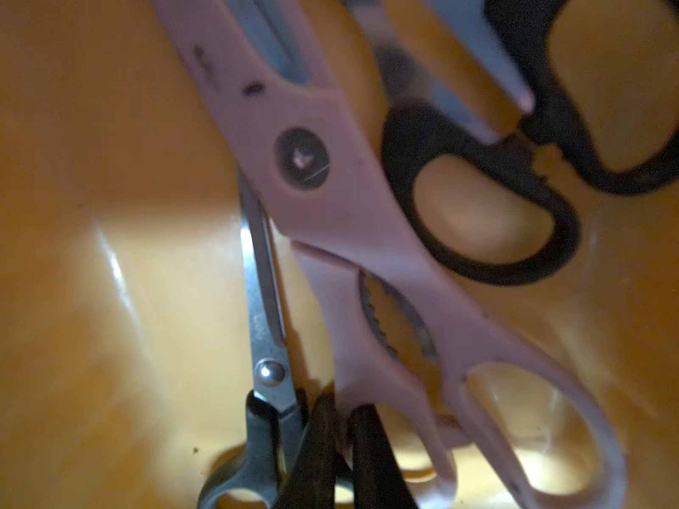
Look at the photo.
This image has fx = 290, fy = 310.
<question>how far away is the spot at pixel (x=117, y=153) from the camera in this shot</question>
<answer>The spot at pixel (x=117, y=153) sits about 2.8 inches away.</answer>
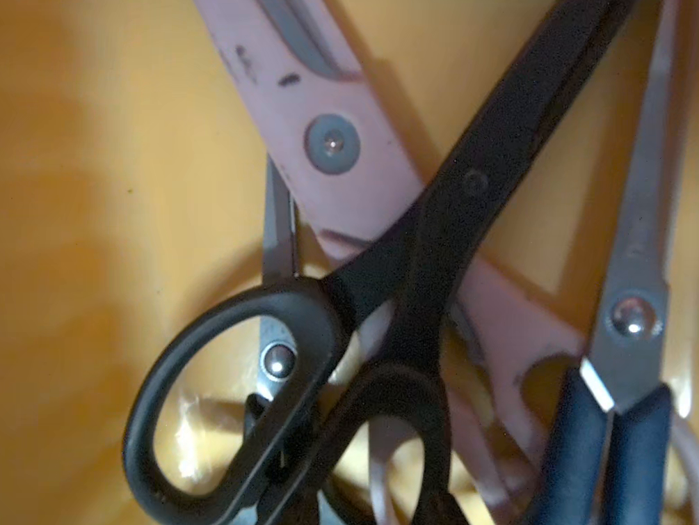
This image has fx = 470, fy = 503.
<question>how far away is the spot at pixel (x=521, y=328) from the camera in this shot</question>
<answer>The spot at pixel (x=521, y=328) sits about 4.0 inches away.</answer>
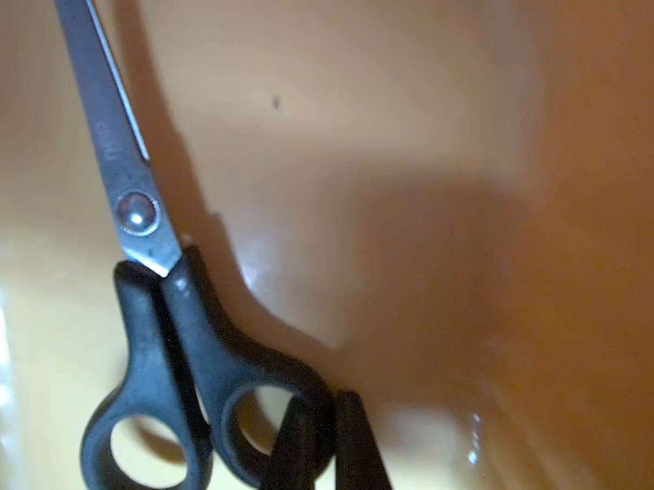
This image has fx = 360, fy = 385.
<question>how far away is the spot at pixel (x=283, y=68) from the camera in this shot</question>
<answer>The spot at pixel (x=283, y=68) sits about 3.2 inches away.</answer>
